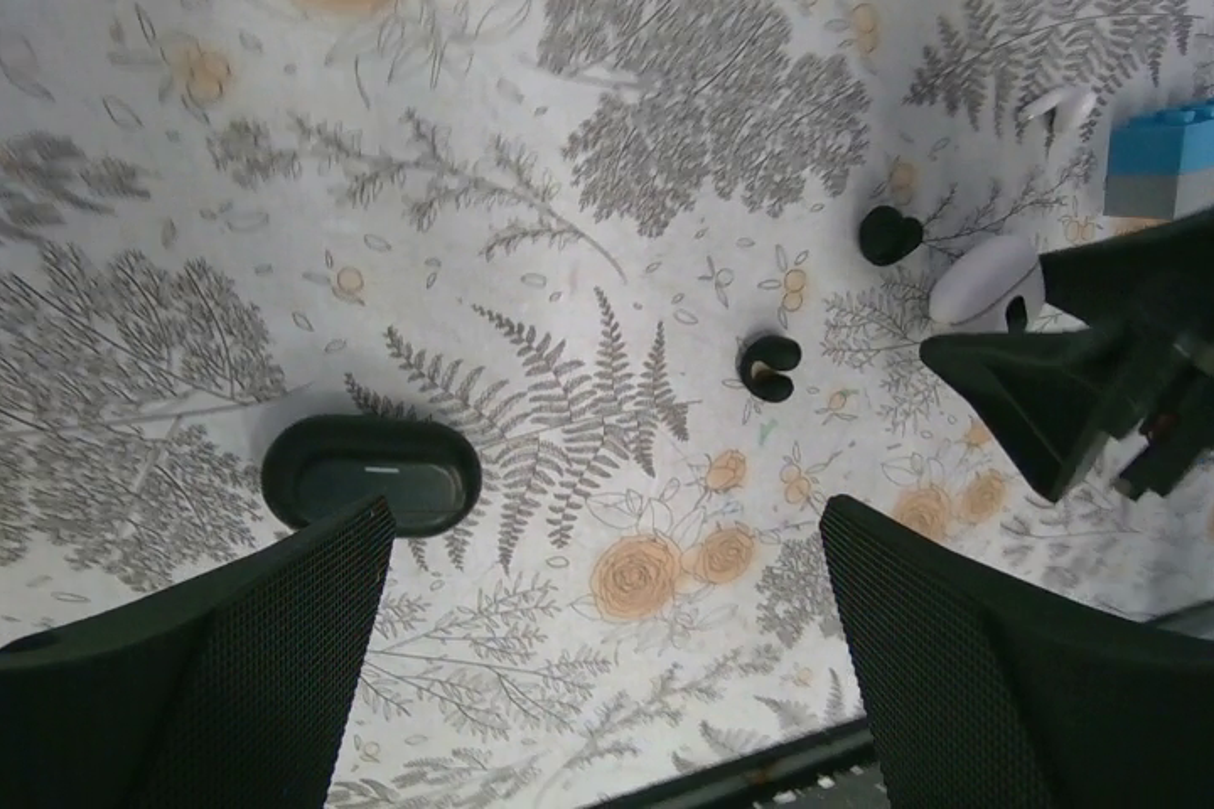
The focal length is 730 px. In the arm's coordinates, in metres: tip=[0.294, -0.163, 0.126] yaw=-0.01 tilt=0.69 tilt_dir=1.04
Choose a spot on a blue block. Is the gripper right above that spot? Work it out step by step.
Blue block: at (1186, 139)
Going straight down, the gripper lands at: (489, 378)
Offset right in the picture ≈ 0.283 m
Offset up in the picture ≈ 0.084 m
Picture right, in the arm's axes = (cos(yaw), sin(yaw)) = (cos(-0.01), sin(-0.01)) = (1.000, -0.010)
Picture up, in the arm's axes = (-sin(yaw), cos(yaw)) = (0.010, 1.000)
Move = offset right × picture right + offset up × picture up = 0.283 × (1.000, -0.010) + 0.084 × (0.010, 1.000) = (0.284, 0.081) m
Target = tip + move = (0.294, -0.163) + (0.284, 0.081) = (0.578, -0.082) m
Distance to move = √(0.284² + 0.081²) = 0.295 m
Lined up (within 0.02 m)? 0.295 ≥ 0.02, so no
